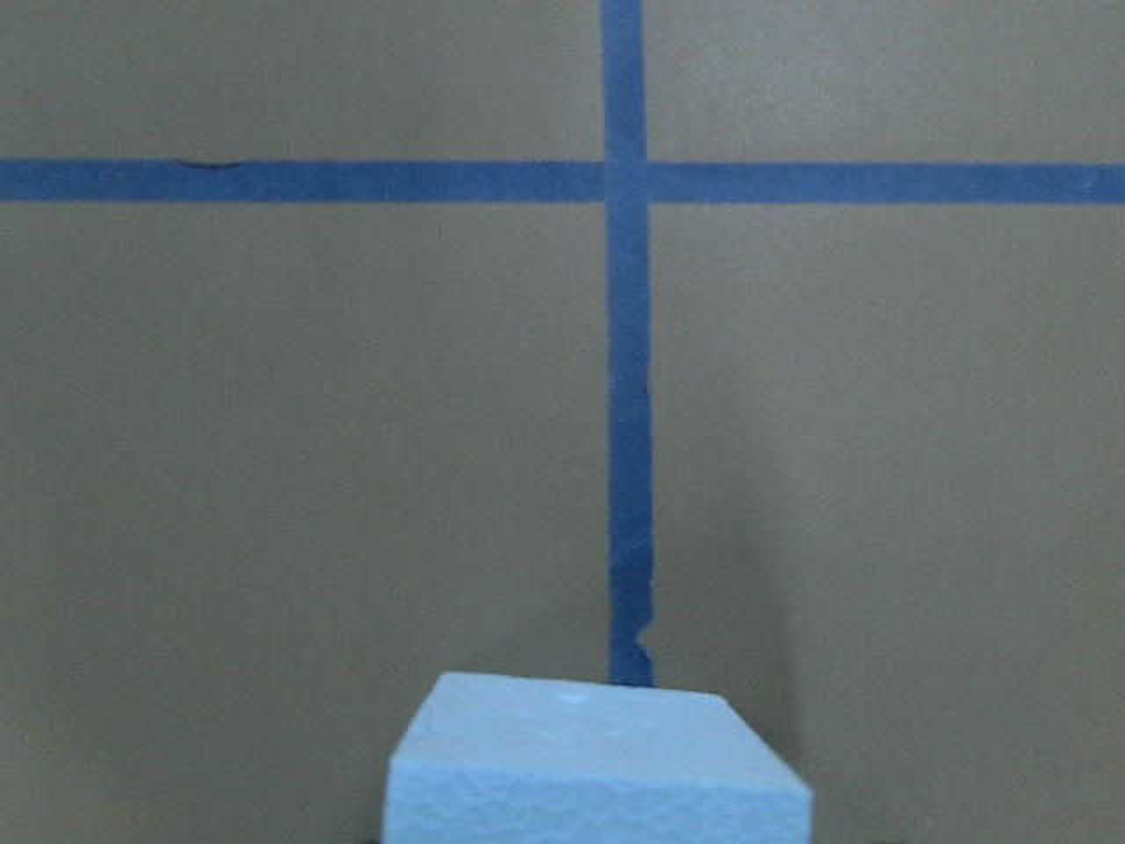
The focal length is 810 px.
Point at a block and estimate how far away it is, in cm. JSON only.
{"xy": [505, 760], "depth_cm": 11.4}
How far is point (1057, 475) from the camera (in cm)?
18.3
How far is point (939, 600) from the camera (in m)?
0.18
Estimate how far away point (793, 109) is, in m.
0.19
